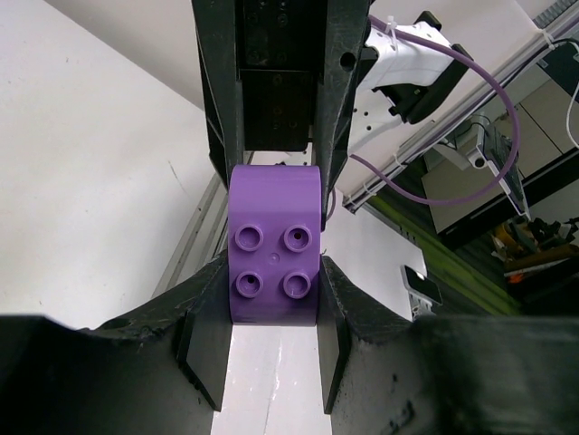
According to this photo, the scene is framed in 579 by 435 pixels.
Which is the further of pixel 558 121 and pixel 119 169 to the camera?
pixel 558 121

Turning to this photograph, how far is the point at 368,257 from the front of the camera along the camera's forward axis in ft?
2.932

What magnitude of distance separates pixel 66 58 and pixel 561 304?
4598 millimetres

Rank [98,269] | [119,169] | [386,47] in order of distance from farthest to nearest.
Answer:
[119,169] → [98,269] → [386,47]

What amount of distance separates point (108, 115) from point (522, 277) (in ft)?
15.482

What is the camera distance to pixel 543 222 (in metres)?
4.229

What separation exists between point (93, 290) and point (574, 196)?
472.8 cm

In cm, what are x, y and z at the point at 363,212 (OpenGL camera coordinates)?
(20.9, 2.3, -101.2)

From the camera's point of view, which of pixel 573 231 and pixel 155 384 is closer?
pixel 155 384

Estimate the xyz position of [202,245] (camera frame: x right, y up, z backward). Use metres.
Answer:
(-0.149, -0.041, -0.606)

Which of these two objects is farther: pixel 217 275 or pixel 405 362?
pixel 217 275

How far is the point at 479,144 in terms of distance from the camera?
0.722m

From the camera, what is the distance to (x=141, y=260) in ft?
1.685

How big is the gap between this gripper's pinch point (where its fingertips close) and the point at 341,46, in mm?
105

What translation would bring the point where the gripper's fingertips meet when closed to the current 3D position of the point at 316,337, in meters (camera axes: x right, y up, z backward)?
(0.054, -0.193, -0.490)

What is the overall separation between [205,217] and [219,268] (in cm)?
53.8

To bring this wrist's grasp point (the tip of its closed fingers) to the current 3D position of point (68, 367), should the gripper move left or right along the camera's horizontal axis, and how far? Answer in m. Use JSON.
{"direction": "left", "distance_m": 0.021}

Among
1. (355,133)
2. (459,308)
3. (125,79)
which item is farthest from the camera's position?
(459,308)

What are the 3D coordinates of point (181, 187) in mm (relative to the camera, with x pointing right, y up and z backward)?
(-196, 61, -643)

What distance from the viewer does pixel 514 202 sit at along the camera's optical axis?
0.711 meters

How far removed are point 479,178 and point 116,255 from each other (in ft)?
12.360

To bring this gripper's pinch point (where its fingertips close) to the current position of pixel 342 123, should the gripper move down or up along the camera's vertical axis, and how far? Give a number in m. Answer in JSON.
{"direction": "up", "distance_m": 0.063}

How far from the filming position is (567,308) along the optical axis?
3616 millimetres

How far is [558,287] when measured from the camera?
3774 millimetres

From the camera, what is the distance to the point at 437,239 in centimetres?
360.0

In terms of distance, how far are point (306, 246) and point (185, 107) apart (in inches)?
29.46

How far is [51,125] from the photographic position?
1.795 ft
